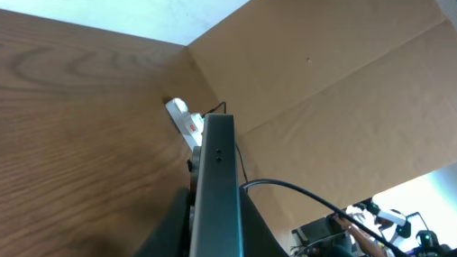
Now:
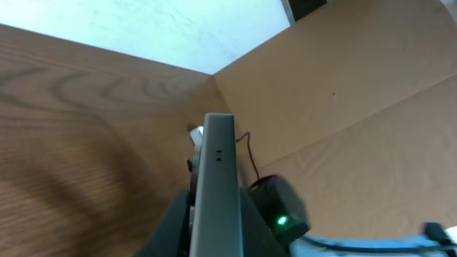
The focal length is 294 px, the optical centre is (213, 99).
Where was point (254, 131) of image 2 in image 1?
[230, 100]
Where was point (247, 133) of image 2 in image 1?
[223, 103]
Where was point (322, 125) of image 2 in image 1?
[297, 90]
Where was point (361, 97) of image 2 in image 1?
[335, 60]
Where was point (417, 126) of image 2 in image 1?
[388, 86]
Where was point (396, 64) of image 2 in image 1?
[367, 25]
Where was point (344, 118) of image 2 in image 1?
[319, 82]
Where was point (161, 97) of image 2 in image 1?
[133, 71]
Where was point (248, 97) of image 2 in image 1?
[224, 67]
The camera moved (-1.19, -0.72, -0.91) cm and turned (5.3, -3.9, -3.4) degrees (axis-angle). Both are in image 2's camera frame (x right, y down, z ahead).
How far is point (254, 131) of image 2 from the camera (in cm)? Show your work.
Match in image 1: (230, 100)
Lens distortion: small
Corrected for the turn = (230, 100) rotated by (-5.3, 3.9, 3.4) degrees = (249, 129)
Shift in x = 249 - 254 = -5 px, too small to triangulate
Depth by eye ≈ 112.5 cm
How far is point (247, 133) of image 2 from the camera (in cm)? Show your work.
Match in image 1: (223, 103)
Lens distortion: small
Corrected for the turn = (223, 103) rotated by (-5.3, 3.9, 3.4) degrees = (242, 132)
Shift in x = 242 - 247 = -5 px, too small to triangulate
Depth by eye ≈ 113.8 cm
